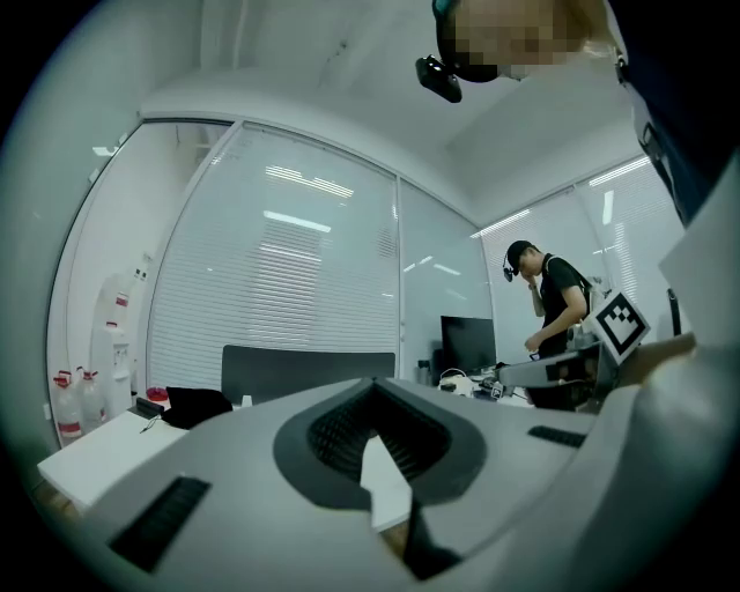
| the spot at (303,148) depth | 0.867 m |
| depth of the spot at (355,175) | 1.019 m |
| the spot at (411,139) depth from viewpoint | 1.411 m |
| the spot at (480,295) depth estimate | 1.407 m |
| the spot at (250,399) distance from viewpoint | 0.512 m |
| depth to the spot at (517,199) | 1.292 m |
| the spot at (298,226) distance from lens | 0.784 m |
